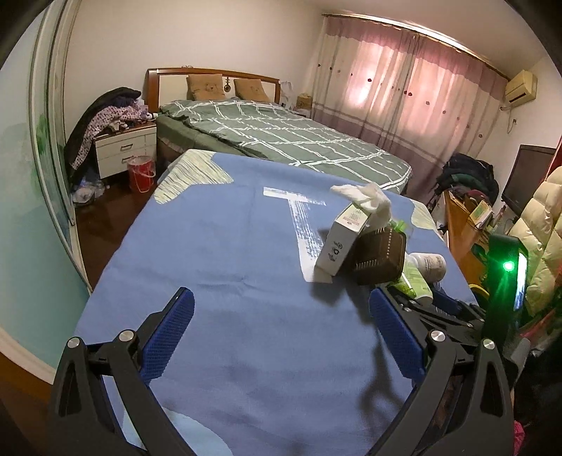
Can you tell how far point (125, 240) is from the camera?
Answer:
Roughly 228 mm
Depth to point (274, 374), please.
Answer:
Roughly 158 mm
How far from the camera would you say point (426, 214) is?
Answer:
Roughly 476 mm
Which sits closer to the camera, point (140, 141) or point (294, 66), in this frame?
Answer:
Point (140, 141)
How far does the camera sit from point (193, 344)?
Answer:
Roughly 162 mm
Compute the depth of point (174, 171) in camera coordinates.
Answer:
Roughly 372 mm
